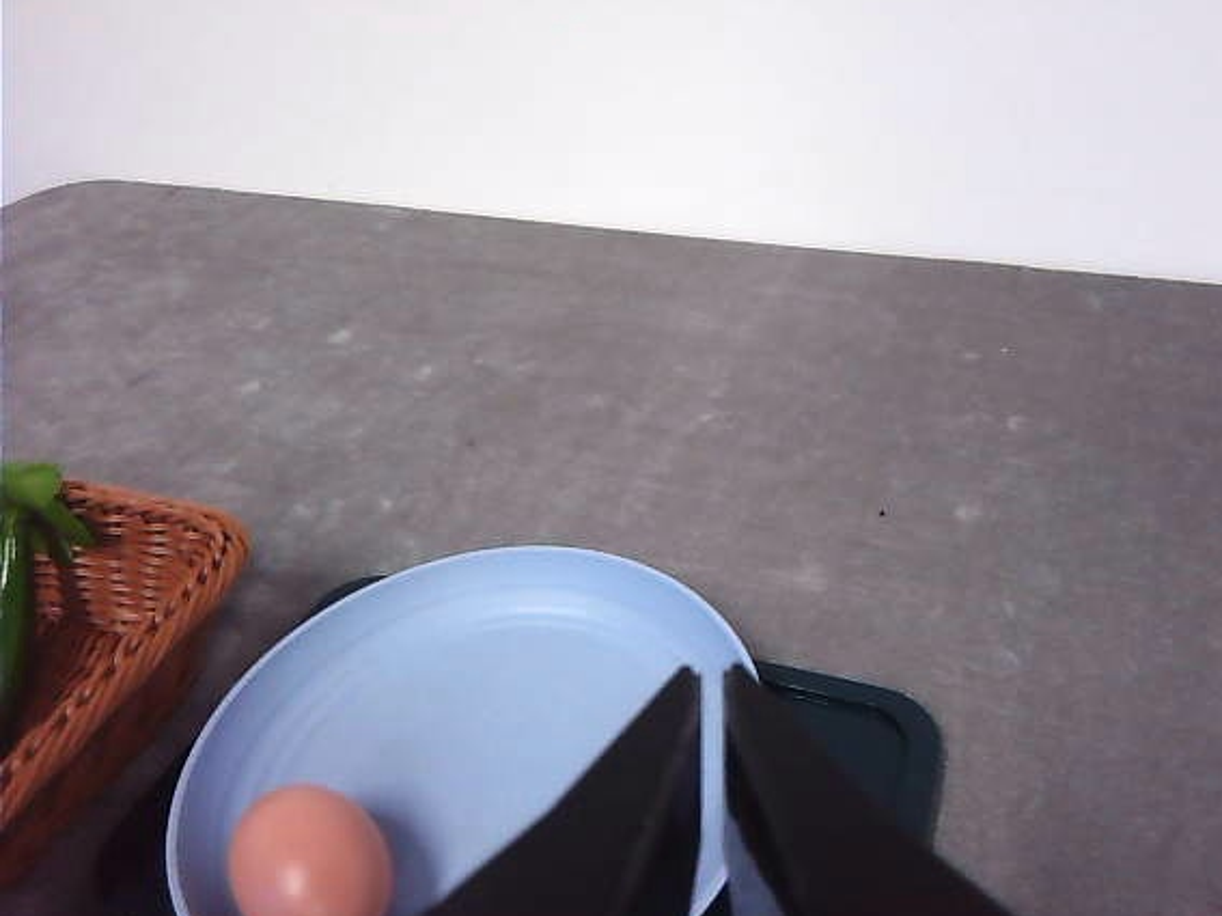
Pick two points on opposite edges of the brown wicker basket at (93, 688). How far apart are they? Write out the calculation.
True size ≈ 13.7 cm
Edge pixels: (37, 856), (163, 498)
Apparent size = √((163 - 37)² + (856 - 498)²) = 380 px
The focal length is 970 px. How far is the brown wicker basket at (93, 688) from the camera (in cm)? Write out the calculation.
Depth = focal length × true size / apparent size = 970 × 13.7 / 380 = 35.0 cm
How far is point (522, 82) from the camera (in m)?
0.728
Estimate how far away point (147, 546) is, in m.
0.404
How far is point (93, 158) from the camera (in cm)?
90.1
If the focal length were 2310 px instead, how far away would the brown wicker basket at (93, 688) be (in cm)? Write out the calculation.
Depth = focal length × true size / apparent size = 2310 × 13.7 / 380 = 83.3 cm
